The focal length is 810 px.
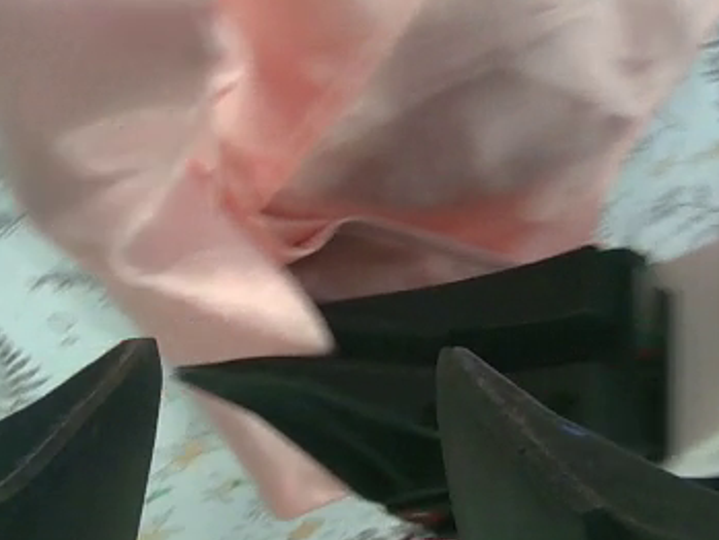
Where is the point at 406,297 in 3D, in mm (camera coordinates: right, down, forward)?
(13, 8, 234)

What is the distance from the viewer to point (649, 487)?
8.5 cm

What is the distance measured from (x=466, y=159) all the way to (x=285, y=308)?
9.8 cm

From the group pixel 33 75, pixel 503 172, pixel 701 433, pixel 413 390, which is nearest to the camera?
pixel 33 75

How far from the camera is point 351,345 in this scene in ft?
0.756

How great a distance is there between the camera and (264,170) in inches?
8.83

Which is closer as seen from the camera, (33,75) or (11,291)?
(33,75)

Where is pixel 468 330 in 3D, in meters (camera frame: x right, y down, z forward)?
(0.029, 0.016, 0.220)

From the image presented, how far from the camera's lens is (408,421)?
21.9 centimetres

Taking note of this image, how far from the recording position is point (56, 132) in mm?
150

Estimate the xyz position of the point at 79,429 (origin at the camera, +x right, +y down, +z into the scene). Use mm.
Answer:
(-35, 20, 99)

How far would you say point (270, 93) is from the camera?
0.693ft

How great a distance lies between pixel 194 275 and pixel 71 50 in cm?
5.8

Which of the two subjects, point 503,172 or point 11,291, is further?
point 503,172

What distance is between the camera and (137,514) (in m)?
0.132

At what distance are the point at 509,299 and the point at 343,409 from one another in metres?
0.055

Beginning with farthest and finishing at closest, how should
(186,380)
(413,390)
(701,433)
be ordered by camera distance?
1. (186,380)
2. (413,390)
3. (701,433)

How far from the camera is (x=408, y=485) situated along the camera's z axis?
241mm

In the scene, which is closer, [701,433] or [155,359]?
[155,359]

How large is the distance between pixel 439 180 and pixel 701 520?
0.208 m

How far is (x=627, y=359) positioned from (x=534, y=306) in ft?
0.086

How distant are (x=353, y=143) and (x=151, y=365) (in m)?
0.120

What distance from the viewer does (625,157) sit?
13.29 inches
